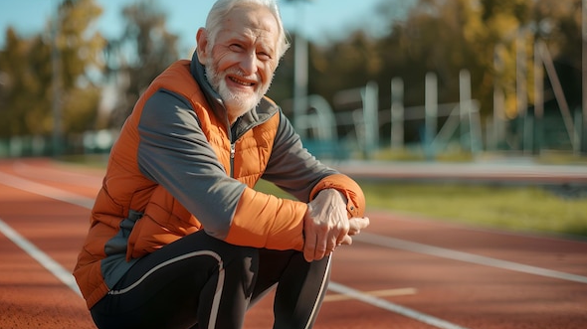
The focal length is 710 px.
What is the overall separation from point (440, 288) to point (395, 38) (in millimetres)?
44480

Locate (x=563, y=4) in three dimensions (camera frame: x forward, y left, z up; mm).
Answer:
(33508, -12800, 7591)

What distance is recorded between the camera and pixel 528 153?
2554 centimetres

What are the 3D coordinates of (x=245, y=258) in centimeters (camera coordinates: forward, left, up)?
(214, 15, -29)

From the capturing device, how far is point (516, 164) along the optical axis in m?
22.5

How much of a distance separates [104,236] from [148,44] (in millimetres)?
43080

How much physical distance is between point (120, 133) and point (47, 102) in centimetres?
3679

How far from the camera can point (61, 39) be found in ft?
109

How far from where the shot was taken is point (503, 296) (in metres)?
4.65

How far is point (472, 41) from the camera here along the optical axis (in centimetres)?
3003

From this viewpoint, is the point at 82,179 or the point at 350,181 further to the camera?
the point at 82,179

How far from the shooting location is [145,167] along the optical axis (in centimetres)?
220

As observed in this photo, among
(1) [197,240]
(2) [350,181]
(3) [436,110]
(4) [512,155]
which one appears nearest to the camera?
(1) [197,240]

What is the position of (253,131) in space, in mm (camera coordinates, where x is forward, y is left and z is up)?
(2515, 143, 117)

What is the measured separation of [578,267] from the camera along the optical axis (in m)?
5.73

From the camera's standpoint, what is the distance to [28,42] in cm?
3522

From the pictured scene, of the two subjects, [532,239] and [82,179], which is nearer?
[532,239]

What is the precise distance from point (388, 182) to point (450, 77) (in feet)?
92.5

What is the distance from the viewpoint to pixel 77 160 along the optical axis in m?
33.1

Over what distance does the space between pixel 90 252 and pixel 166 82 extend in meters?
0.63

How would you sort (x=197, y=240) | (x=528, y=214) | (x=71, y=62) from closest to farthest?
1. (x=197, y=240)
2. (x=528, y=214)
3. (x=71, y=62)

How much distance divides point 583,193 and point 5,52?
30.6 meters

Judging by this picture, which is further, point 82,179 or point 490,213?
point 82,179
